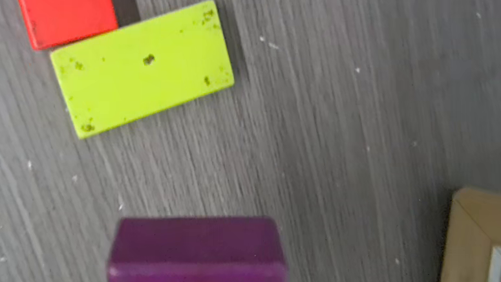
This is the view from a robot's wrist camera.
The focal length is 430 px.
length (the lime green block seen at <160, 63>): 0.060m
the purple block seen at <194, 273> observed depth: 0.070m
